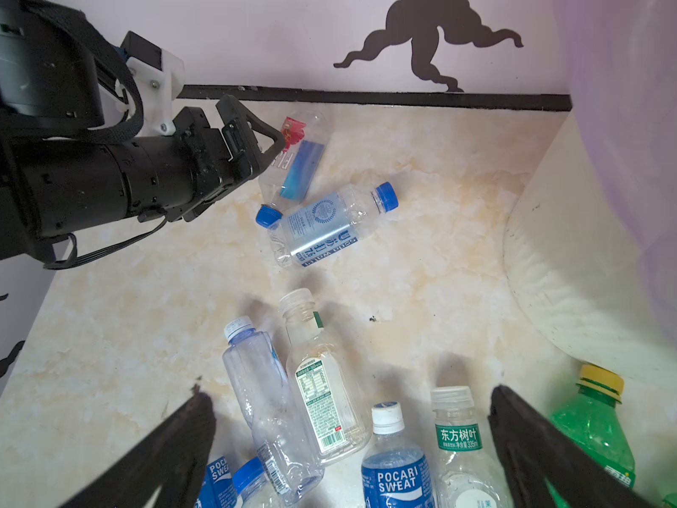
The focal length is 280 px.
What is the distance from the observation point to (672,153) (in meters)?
0.083

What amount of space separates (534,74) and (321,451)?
49.5 centimetres

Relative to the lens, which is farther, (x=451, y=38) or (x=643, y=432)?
(x=451, y=38)

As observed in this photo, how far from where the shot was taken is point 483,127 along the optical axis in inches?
14.57

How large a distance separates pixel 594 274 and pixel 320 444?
256 mm

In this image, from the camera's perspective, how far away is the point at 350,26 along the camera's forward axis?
373 millimetres

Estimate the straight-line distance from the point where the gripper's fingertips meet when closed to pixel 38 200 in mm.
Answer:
202

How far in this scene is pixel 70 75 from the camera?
0.533 ft

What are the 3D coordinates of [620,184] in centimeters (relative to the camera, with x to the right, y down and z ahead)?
(11.7, -2.7, 11.1)

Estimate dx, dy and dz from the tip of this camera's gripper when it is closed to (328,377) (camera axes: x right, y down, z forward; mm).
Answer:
(-12, 68, 192)

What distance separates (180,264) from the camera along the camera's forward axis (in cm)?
43.7

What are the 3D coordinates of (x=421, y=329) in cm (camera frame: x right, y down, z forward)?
(9.8, 8.2, 33.1)

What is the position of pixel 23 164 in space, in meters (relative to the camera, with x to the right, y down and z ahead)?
(-0.175, -0.047, 0.164)

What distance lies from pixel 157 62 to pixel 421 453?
1.328ft

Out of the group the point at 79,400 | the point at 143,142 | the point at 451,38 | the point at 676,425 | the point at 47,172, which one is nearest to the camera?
the point at 47,172

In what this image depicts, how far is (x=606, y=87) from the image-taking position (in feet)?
0.348

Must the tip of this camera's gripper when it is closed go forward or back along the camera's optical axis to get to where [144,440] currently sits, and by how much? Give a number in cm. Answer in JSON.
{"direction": "back", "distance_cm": 2.0}

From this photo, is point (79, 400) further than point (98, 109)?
Yes

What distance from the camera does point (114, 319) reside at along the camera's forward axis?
44.2 centimetres

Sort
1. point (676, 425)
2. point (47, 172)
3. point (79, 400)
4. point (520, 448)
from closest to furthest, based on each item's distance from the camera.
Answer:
point (520, 448) < point (47, 172) < point (676, 425) < point (79, 400)

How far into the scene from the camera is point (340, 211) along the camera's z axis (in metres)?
0.330

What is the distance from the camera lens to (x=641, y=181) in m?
0.098

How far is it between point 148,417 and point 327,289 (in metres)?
0.280

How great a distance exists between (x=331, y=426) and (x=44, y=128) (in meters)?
0.292

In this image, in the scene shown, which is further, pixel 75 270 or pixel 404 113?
pixel 75 270

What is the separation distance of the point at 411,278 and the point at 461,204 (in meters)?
0.109

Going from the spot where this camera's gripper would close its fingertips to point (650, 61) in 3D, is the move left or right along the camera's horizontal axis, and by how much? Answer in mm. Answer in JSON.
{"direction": "right", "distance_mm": 101}
